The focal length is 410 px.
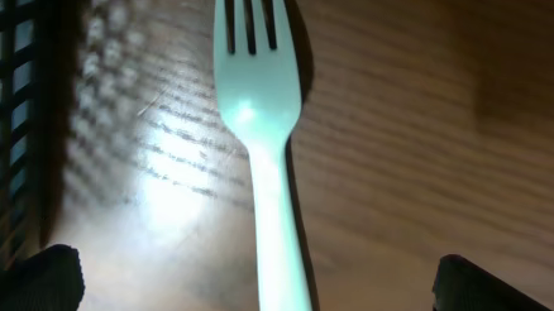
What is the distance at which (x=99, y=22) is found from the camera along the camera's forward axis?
125 millimetres

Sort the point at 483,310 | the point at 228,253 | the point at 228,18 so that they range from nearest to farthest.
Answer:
the point at 483,310 < the point at 228,18 < the point at 228,253

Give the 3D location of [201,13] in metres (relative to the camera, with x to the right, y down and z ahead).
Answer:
(-0.023, -0.044, 0.124)

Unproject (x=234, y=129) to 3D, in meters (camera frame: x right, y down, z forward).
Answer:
(-0.014, -0.008, 0.130)

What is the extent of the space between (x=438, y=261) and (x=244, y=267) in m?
0.077

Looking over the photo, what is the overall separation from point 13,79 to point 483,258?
17.3 cm

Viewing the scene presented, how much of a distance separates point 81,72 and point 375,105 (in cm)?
9.9

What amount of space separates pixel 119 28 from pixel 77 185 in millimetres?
66

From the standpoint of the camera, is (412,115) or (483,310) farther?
(412,115)

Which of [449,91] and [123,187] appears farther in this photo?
[123,187]

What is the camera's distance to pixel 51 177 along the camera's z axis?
0.154m

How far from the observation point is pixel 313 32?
0.125m

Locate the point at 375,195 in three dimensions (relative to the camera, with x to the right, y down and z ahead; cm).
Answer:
(3.5, 1.4, 15.3)

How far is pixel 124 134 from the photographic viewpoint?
0.473 ft

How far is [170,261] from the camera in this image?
17.2cm

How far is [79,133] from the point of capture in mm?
145

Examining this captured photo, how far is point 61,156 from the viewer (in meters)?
0.149

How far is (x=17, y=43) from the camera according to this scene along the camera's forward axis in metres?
0.104

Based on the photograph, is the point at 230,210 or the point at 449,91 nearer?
the point at 449,91

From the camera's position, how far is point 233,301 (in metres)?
0.181

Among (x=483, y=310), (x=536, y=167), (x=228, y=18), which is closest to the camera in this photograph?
(x=483, y=310)

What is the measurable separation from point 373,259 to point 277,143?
0.222 ft

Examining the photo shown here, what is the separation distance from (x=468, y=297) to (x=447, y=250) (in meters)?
0.084
